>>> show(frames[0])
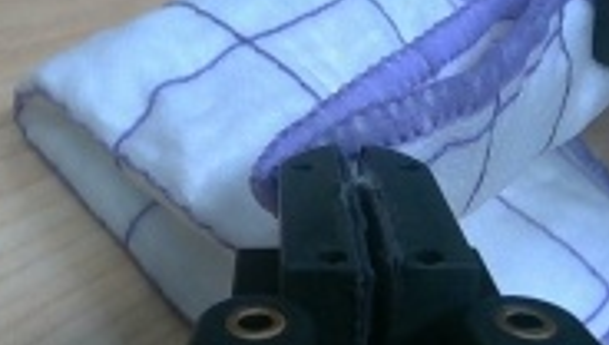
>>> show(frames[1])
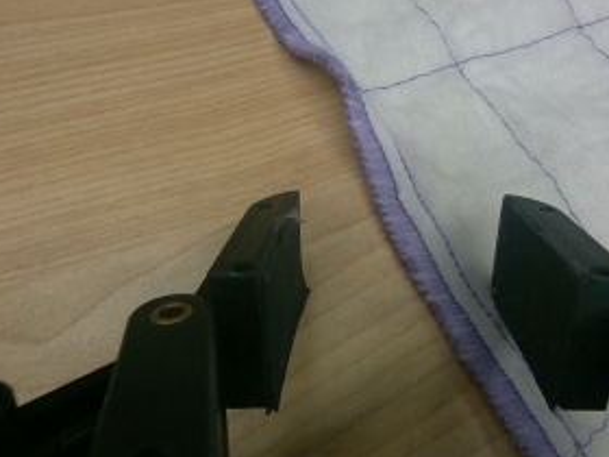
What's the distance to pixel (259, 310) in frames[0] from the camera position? Approximately 3.0 inches.
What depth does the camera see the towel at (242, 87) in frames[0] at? Approximately 6.5 inches.
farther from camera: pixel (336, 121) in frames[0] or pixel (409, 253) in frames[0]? Pixel (336, 121) in frames[0].
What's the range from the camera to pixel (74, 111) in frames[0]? Approximately 6.2 inches.
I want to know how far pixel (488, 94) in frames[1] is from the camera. Approximately 5.2 inches.
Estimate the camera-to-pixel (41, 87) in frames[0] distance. Approximately 6.4 inches.
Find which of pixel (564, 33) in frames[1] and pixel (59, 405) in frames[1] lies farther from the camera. Pixel (564, 33) in frames[1].
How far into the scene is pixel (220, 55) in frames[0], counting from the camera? Approximately 6.7 inches.
